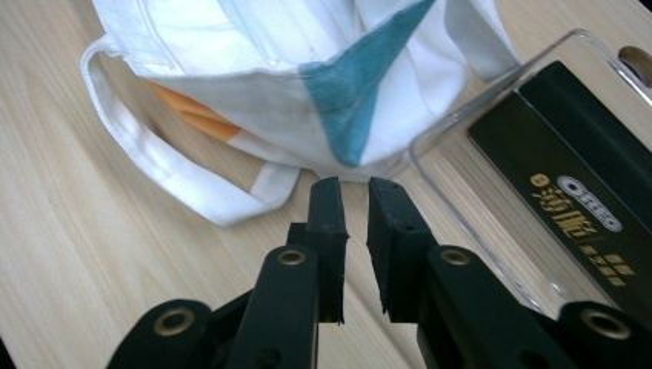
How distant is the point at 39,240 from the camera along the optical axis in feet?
0.581

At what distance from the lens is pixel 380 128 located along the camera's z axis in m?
0.167

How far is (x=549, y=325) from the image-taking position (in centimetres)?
6.0

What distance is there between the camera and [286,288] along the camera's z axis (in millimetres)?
62

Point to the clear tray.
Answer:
[462, 122]

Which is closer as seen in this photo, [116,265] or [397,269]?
[397,269]

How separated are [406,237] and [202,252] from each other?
0.148m

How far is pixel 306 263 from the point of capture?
0.070m

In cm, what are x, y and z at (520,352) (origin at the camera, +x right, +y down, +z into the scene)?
(2.8, 2.4, 4.7)

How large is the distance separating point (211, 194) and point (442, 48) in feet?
0.569

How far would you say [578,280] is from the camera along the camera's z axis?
0.229 metres

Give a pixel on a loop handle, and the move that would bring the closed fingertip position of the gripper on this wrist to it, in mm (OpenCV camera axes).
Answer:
(176, 180), offset (-88, -8, 65)

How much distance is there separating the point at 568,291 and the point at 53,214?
0.323m

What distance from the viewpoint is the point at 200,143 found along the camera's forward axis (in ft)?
0.693

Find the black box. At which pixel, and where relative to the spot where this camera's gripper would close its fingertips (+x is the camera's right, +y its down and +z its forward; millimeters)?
(569, 200), offset (147, 4, 99)

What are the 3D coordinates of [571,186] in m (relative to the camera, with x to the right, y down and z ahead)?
(0.152, 0.002, 0.206)

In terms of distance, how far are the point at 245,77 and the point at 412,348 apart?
6.80 inches

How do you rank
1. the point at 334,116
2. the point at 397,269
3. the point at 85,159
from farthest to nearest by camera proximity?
the point at 85,159 > the point at 334,116 > the point at 397,269

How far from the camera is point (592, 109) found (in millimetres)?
197

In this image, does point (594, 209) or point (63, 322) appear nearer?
point (63, 322)
